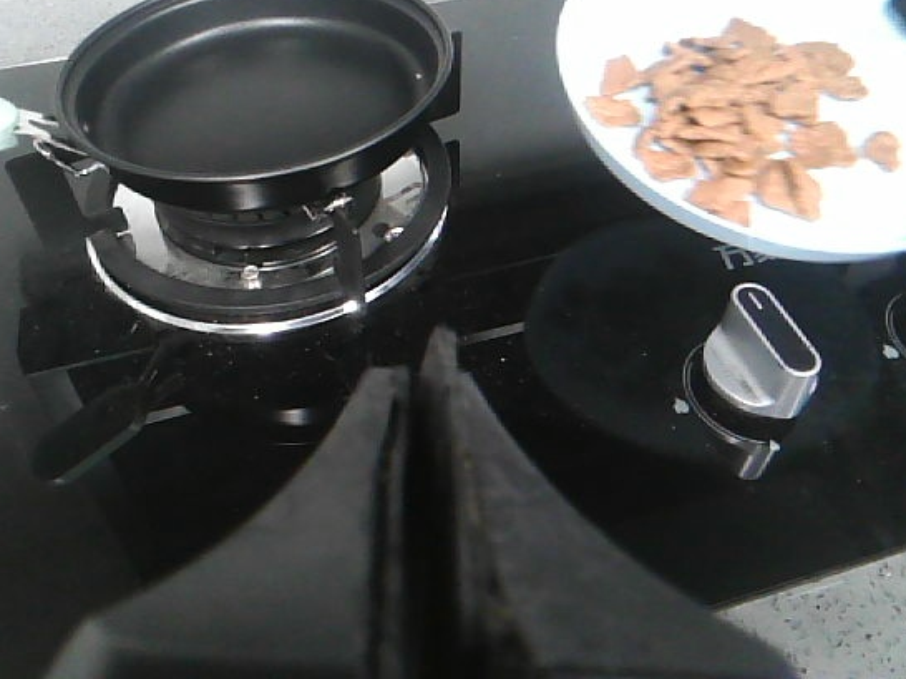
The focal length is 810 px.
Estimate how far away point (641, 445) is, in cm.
30.8
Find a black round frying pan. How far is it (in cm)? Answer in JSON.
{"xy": [271, 88], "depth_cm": 37.4}
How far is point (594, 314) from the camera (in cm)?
35.4
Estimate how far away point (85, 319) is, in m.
0.36
